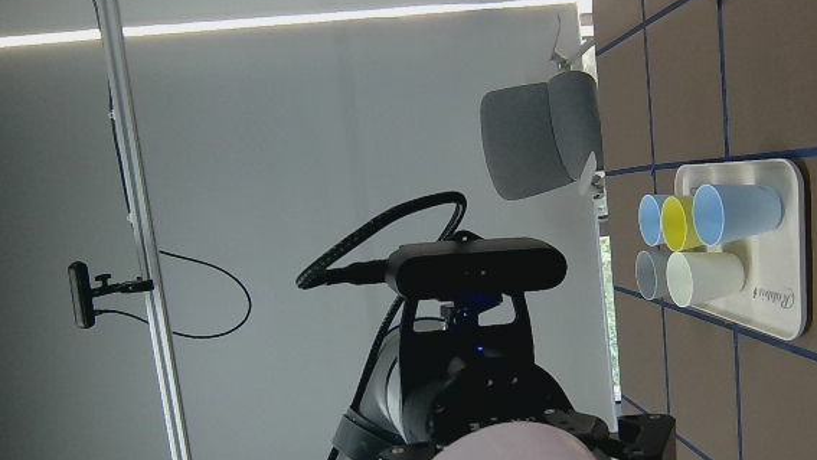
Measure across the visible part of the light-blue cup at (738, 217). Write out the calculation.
Actual size ≈ 6.5 cm
Endpoints: (738, 185), (738, 238)
Apparent size = 238 − 185 = 53 px
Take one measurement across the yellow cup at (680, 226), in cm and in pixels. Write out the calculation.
Actual size ≈ 7.5 cm
Endpoints: (673, 196), (685, 249)
Apparent size = √((685 − 673)² + (249 − 196)²) = 54 px
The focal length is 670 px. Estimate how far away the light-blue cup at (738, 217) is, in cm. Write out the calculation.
Distance = focal length × actual size / apparent size = 670 × 6.5 / 53 = 82.2 cm
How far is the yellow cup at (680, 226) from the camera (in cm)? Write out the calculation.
Distance = focal length × actual size / apparent size = 670 × 7.5 / 54 = 93.1 cm
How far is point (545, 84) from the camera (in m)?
2.083
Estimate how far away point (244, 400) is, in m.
2.180
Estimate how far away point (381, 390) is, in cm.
40.0
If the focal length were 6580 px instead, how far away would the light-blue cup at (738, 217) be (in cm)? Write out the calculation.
Distance = focal length × actual size / apparent size = 6580 × 6.5 / 53 = 807.0 cm
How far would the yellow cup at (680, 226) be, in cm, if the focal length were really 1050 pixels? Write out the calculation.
Distance = focal length × actual size / apparent size = 1050 × 7.5 / 54 = 145.8 cm
